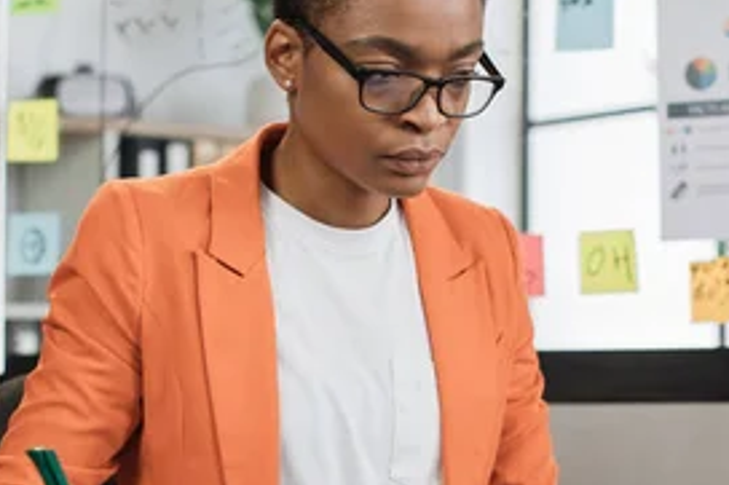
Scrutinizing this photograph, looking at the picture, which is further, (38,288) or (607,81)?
(38,288)

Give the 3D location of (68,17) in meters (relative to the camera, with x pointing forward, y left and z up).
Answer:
(3.48, 0.57, 0.44)

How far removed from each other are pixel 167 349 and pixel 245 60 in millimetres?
1668

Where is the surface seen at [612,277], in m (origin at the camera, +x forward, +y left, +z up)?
(2.70, -0.38, -0.05)

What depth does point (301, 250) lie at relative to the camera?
1902 millimetres

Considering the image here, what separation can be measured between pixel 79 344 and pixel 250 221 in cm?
22

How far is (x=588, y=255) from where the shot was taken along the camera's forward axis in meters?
2.73

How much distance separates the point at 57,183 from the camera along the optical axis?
11.3 feet

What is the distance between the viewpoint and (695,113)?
2598mm

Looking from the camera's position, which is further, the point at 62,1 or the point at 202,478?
the point at 62,1

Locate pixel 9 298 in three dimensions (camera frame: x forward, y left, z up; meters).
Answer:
(3.48, 0.69, -0.11)

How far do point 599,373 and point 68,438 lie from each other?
3.87 ft

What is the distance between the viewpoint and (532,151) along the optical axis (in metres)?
2.82

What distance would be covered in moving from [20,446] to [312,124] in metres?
0.44

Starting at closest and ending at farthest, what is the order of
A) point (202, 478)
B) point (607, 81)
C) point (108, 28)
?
point (202, 478) < point (607, 81) < point (108, 28)

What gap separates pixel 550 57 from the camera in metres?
2.77

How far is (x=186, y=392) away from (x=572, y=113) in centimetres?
116

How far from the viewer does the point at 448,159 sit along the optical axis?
114 inches

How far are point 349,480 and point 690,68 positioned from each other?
1.05m

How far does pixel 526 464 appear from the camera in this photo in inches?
75.0

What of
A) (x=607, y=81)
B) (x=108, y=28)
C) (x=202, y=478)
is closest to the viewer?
(x=202, y=478)

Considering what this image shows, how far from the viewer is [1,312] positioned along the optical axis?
11.3ft
